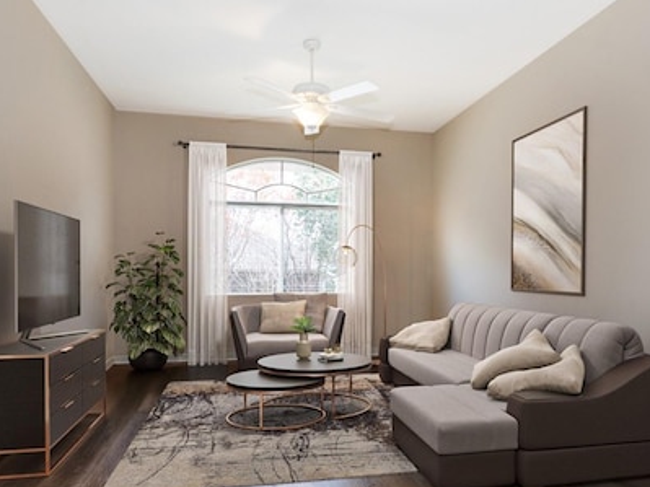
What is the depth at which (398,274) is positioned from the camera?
25.2 feet

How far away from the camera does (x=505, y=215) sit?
560 centimetres

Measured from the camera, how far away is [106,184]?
6866 millimetres

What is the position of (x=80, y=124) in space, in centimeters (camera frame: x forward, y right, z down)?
(577, -227, -110)

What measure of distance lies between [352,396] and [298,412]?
0.67 m

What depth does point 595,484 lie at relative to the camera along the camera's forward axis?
2.91 m

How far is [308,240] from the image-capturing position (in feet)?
24.8

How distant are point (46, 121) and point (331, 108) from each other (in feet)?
7.26

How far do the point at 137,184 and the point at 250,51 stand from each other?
2770 millimetres

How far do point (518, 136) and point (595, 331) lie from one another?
248 cm

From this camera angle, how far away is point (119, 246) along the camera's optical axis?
7.23 metres

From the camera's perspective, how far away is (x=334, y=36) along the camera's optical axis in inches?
191

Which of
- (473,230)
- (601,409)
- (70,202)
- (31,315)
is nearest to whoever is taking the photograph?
(601,409)

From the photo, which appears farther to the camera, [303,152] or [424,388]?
[303,152]

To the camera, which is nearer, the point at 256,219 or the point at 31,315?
the point at 31,315

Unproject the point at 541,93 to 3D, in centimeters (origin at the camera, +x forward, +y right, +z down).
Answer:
(498, 190, -131)

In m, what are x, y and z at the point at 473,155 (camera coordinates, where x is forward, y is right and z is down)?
(6.49, 1.69, -0.99)

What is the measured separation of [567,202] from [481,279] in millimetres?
1793

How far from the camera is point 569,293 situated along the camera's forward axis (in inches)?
174

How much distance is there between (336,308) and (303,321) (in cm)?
196

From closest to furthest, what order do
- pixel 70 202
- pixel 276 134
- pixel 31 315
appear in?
1. pixel 31 315
2. pixel 70 202
3. pixel 276 134

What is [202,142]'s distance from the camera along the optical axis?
7.38m

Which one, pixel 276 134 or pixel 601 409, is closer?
pixel 601 409
